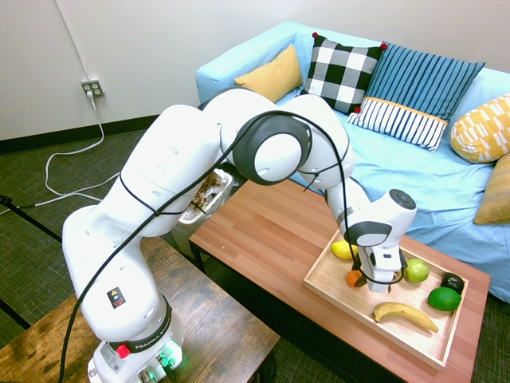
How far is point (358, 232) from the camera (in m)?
0.729
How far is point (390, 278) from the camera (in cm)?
81.5
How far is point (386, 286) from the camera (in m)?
0.834
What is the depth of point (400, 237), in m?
0.799
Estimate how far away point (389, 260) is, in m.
0.799
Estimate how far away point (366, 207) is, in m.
0.754
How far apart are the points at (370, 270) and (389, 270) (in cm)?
6.3
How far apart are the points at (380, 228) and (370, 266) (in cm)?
19.0
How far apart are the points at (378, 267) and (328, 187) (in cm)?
35.1
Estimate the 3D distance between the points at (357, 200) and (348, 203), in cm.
2.1
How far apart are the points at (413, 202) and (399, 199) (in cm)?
3.4
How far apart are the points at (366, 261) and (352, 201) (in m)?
0.223
